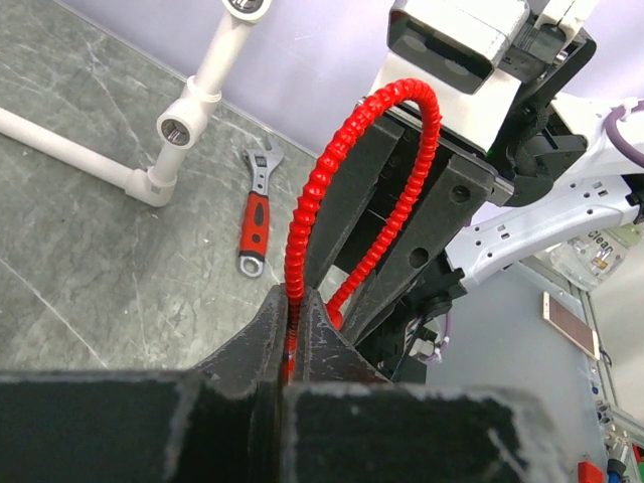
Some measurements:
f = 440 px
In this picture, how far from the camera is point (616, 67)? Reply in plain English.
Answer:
The camera sees point (616, 67) at a depth of 65.1 cm.
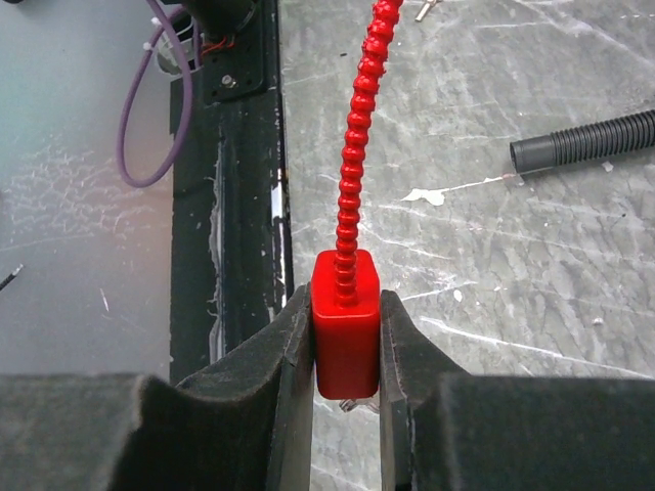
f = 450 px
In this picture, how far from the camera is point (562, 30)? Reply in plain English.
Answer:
The camera sees point (562, 30) at a depth of 33.9 cm.
